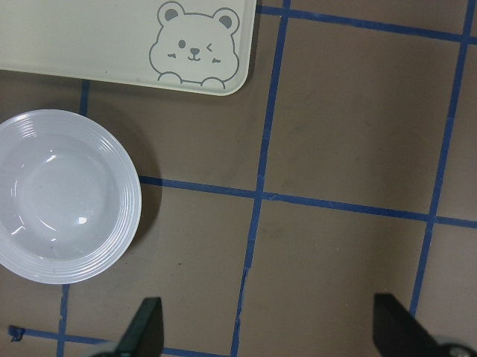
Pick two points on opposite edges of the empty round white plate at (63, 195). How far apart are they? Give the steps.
Real size ≈ 21.9 cm
Edge pixels: (70, 112), (70, 282)
Apparent size = 282 - 112 = 170 px
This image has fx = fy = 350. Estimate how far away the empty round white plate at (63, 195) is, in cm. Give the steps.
Distance = focal length × real size / apparent size = 350 × 21.9 / 170 = 45.1 cm
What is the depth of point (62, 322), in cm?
48.7
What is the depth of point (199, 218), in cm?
47.0
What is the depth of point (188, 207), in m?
0.469
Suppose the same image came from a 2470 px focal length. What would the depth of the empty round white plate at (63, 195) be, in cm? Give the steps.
Distance = focal length × real size / apparent size = 2470 × 21.9 / 170 = 318.2 cm
